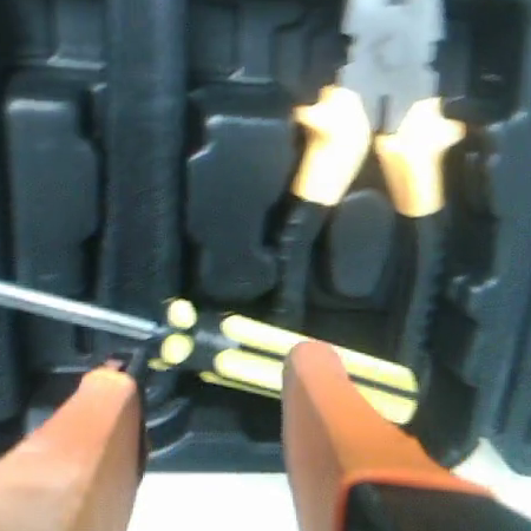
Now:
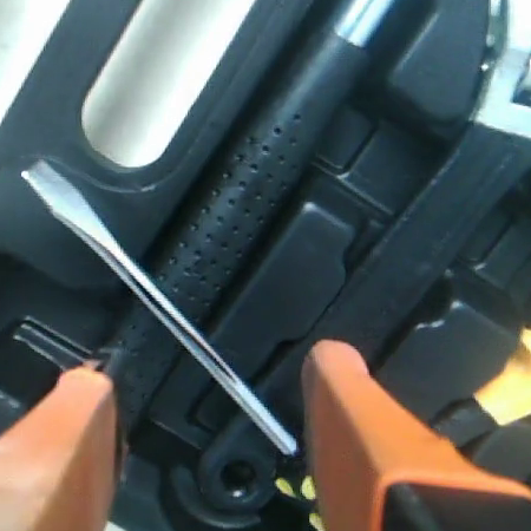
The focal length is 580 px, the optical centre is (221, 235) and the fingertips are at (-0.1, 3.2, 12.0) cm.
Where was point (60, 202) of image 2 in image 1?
out of view
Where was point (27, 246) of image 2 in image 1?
out of view
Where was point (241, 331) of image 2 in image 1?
[42, 253]
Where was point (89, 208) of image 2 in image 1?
out of view
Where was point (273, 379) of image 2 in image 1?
[108, 281]
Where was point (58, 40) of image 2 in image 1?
out of view
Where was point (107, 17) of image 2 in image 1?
out of view
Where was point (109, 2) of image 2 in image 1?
out of view
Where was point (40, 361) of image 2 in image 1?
out of view
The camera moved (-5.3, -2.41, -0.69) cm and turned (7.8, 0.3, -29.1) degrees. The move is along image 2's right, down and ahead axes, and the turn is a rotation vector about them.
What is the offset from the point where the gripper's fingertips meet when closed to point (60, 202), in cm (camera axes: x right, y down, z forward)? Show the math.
Same point in image 1: out of view, so can't triangulate
Estimated depth ≈ 12.8 cm
Right of the camera = (x - centre x) · depth / focal length = (60 - 221) · 12.8 / 580 = -3.6 cm
Down from the camera = (y - centre y) · depth / focal length = (202 - 235) · 12.8 / 580 = -0.7 cm
From the fingertips = (right, down, depth) - fingertips = (-3.6, -0.7, 12.8) - (-0.1, 3.2, 12.0) = (-3.5, -3.9, 0.8) cm
Is that point where the fingertips would close? no
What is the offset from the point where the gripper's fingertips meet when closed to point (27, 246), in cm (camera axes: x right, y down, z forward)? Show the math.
Same point in image 1: out of view, so can't triangulate
Estimated depth ≈ 13.8 cm
Right of the camera = (x - centre x) · depth / focal length = (27 - 221) · 13.8 / 580 = -4.6 cm
Down from the camera = (y - centre y) · depth / focal length = (246 - 235) · 13.8 / 580 = 0.3 cm
From the fingertips = (right, down, depth) - fingertips = (-4.6, 0.3, 13.8) - (-0.1, 3.2, 12.0) = (-4.5, -2.9, 1.8) cm
Is that point where the fingertips would close? no
